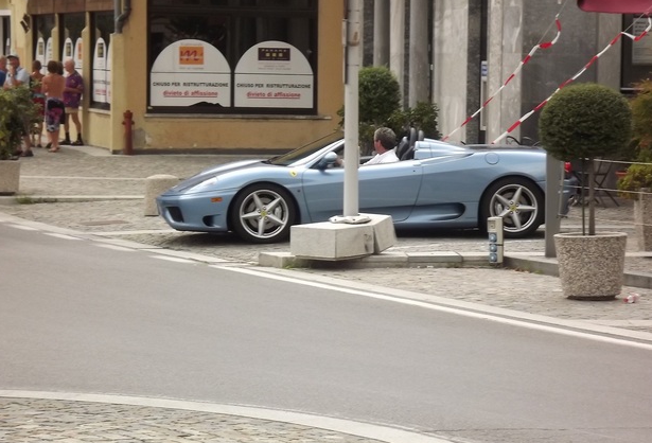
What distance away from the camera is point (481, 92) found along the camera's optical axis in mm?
23865

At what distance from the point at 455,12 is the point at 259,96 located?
711 cm

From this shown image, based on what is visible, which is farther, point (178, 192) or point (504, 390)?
point (178, 192)

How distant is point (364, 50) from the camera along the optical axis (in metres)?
31.2

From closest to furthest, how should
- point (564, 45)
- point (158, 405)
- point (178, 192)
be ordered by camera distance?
point (158, 405), point (178, 192), point (564, 45)

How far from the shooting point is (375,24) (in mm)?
30272

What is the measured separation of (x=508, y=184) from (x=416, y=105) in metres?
9.58

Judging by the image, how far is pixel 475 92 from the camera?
24.1 metres

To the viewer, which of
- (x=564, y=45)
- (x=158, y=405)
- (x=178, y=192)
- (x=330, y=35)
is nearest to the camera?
(x=158, y=405)

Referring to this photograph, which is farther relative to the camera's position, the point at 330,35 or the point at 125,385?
the point at 330,35

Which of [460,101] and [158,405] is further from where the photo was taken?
[460,101]

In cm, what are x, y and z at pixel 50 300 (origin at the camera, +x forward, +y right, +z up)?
(1222, -224, -64)

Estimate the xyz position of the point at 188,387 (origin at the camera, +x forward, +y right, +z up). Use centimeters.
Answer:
(871, -80, -96)

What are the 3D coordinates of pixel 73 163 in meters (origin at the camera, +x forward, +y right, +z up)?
(27.95, -4.69, 1.07)

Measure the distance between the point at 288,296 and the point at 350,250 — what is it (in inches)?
73.5

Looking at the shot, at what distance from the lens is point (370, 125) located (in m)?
21.9

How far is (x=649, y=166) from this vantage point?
14.7 metres

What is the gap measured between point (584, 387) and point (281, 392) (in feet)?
5.90

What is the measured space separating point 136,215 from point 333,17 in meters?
12.5

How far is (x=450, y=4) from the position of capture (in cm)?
2516

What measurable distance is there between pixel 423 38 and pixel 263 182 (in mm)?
11527

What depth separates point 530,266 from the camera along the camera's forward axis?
1445 cm

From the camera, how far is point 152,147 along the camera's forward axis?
100.0ft
